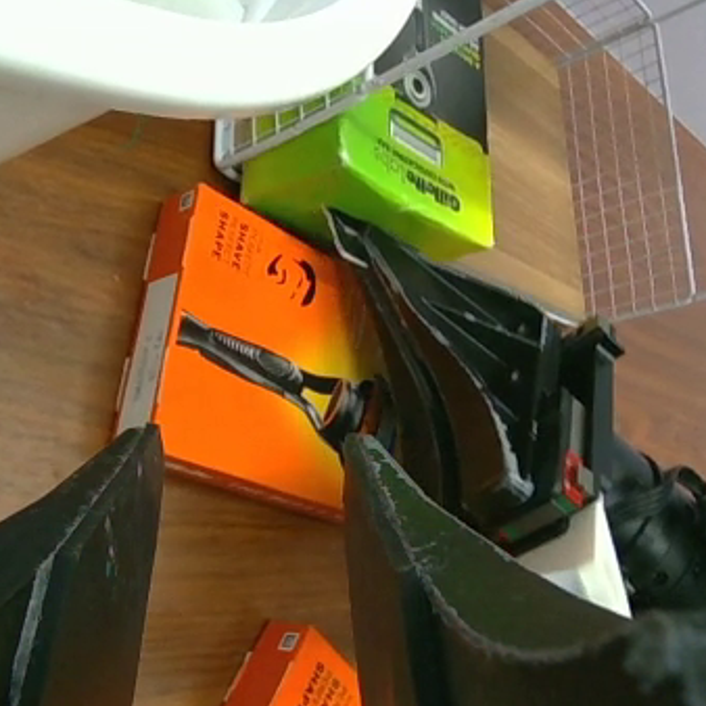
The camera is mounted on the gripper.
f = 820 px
i need the depth for the box near (255, 347) 29.6 centimeters
